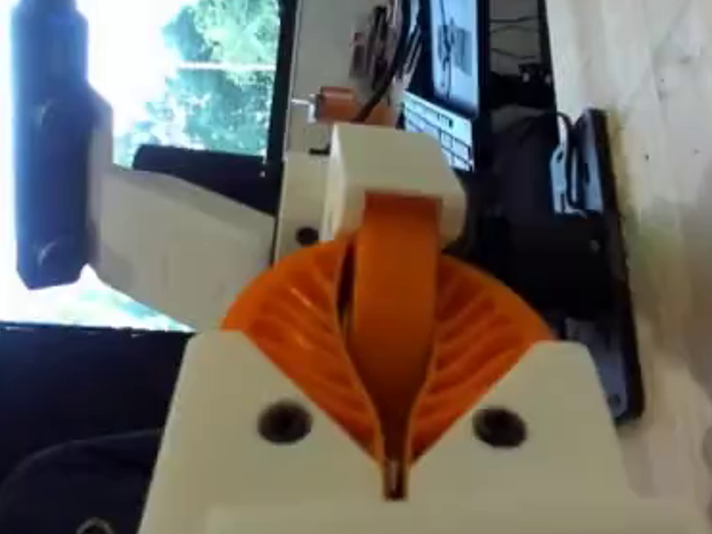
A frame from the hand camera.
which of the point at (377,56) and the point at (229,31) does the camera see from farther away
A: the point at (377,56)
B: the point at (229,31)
B
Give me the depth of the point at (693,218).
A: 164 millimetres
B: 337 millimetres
B
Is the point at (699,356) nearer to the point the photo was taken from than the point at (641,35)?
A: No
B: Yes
B
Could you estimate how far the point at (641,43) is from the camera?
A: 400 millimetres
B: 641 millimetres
A
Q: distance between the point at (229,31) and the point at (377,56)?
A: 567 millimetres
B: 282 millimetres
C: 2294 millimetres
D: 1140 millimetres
D
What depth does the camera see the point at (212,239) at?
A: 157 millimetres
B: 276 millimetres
B
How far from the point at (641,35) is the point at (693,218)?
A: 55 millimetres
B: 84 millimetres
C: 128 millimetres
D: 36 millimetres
C
